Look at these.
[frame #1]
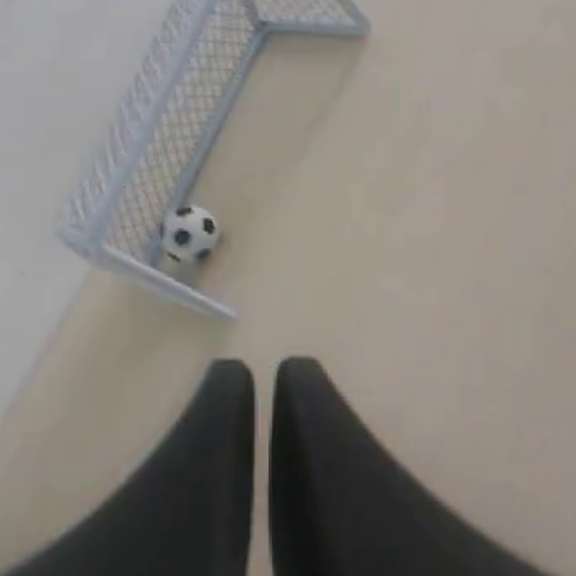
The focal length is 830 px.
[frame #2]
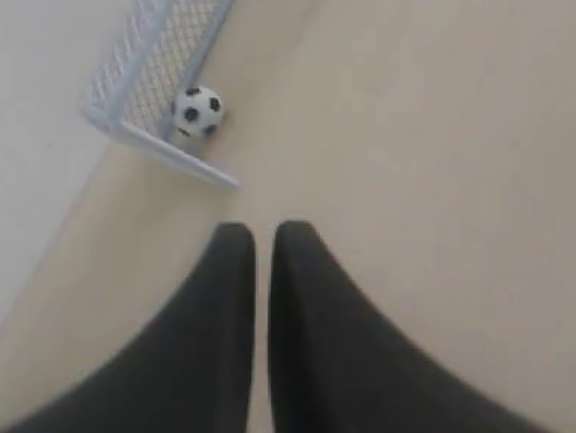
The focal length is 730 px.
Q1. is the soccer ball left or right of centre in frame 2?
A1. left

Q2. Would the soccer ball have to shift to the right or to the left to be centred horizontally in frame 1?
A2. right

